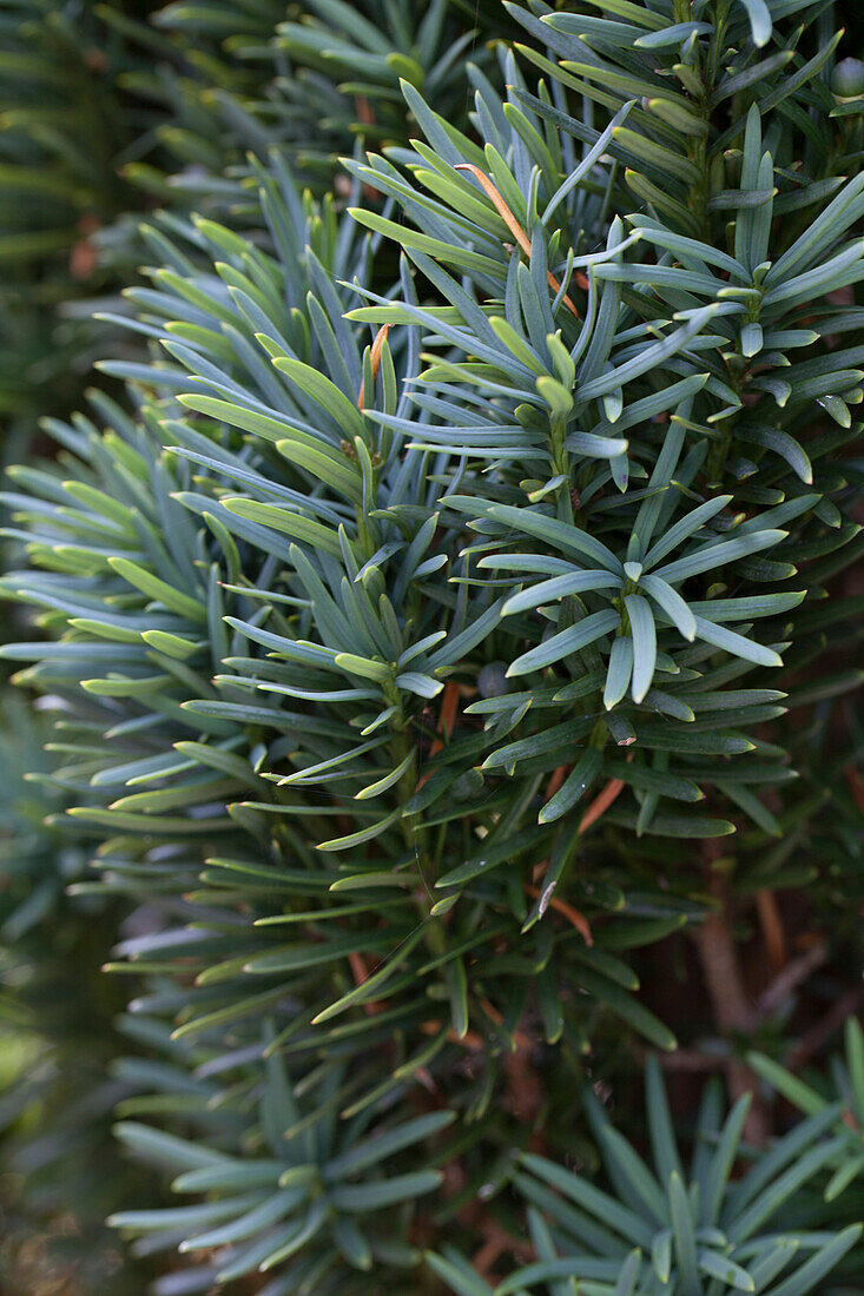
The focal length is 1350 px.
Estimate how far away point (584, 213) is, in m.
0.25
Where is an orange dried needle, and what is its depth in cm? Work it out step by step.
Position in the image: (512, 223)
Edges: (467, 163), (578, 318)
Size in the image = √((578 - 467)² + (318 - 163)²) = 191 px
Actual size ≈ 3.1 cm
Depth = focal length · actual size / size in the image = 1350 · 3.1 / 191 = 21.9 cm
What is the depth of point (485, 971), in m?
0.26
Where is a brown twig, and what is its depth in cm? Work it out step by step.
Position in the image: (731, 1010)
Edges: (714, 883), (759, 1144)
Size in the image = √((759 - 714)² + (1144 - 883)²) = 265 px
Actual size ≈ 6.0 cm
Depth = focal length · actual size / size in the image = 1350 · 6.0 / 265 = 30.6 cm
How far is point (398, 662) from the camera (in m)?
0.23
